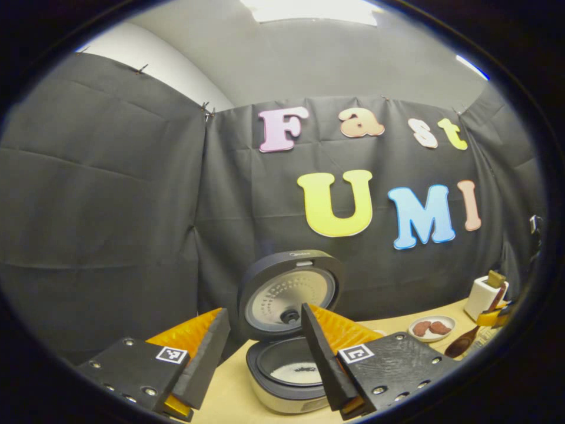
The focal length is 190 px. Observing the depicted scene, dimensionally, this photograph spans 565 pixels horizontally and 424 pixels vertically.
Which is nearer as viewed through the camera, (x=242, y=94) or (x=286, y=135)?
(x=286, y=135)

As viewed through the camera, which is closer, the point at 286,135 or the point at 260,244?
the point at 260,244

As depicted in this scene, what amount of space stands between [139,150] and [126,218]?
0.375 m

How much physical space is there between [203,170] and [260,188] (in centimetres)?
41.2

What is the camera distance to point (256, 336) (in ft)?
0.977

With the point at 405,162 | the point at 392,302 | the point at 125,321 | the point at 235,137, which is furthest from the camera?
the point at 235,137

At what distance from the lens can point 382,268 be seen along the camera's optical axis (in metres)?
0.776

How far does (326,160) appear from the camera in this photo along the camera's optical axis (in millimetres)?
953

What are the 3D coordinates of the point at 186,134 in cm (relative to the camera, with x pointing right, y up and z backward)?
(-59.3, 56.4, -98.6)

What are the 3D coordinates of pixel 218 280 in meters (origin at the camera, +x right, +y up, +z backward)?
(-0.329, -0.409, -0.879)

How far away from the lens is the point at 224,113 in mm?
1184

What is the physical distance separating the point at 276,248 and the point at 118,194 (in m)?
0.767

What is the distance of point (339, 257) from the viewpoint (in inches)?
32.37

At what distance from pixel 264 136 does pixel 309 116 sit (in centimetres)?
33.2

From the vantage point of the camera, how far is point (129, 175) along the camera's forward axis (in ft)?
1.964

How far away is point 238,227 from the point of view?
3.068 feet

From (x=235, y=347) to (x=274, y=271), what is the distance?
0.988 meters

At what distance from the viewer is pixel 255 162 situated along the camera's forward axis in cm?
102.9

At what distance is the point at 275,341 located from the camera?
1.071 feet

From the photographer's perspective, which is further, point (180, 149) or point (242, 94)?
point (242, 94)

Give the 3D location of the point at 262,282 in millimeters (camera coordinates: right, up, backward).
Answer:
(-30, -126, -276)

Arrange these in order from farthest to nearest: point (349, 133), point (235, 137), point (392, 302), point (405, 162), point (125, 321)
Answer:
1. point (235, 137)
2. point (349, 133)
3. point (405, 162)
4. point (392, 302)
5. point (125, 321)

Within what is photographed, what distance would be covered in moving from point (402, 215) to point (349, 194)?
30.7cm
